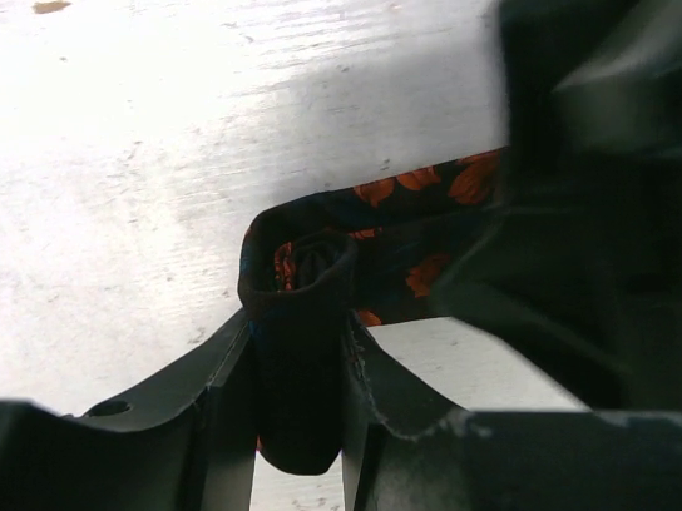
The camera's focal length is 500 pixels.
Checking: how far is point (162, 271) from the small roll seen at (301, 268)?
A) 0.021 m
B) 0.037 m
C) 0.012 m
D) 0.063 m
D
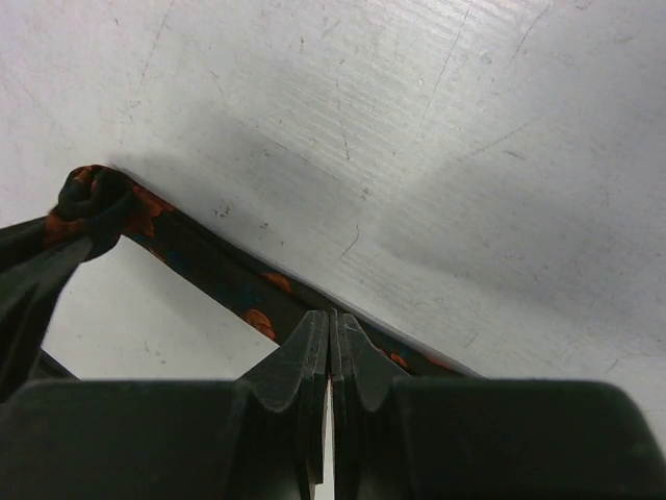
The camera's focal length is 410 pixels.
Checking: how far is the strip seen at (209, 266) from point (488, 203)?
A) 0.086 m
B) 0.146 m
B
